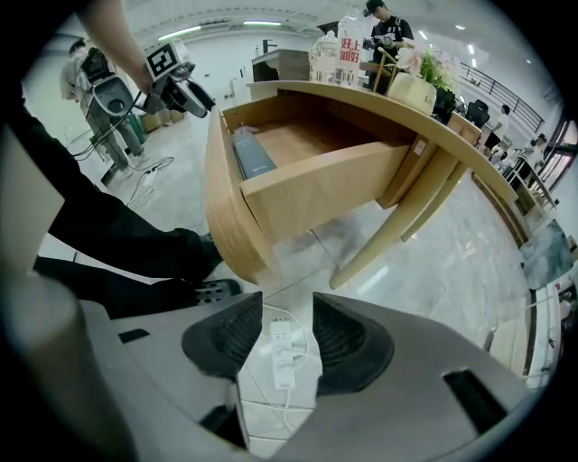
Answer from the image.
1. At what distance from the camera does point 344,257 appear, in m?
0.480 meters
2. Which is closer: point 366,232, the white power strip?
The white power strip
